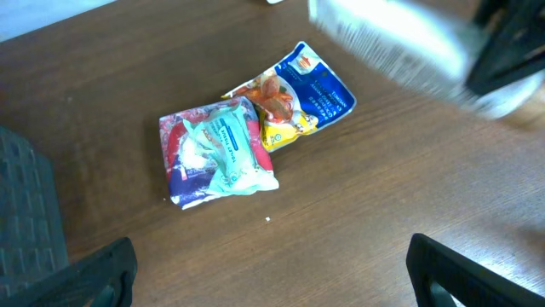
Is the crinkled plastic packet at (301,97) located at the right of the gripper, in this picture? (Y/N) Y
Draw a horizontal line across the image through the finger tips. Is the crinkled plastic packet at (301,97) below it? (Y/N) N.
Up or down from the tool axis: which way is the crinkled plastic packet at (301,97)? In gripper coordinates, the vertical direction toward the crinkled plastic packet at (301,97) is down.
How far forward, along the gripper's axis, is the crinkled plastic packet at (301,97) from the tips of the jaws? The forward offset of the crinkled plastic packet at (301,97) from the gripper's fingertips along the approach axis is 0.339 meters.
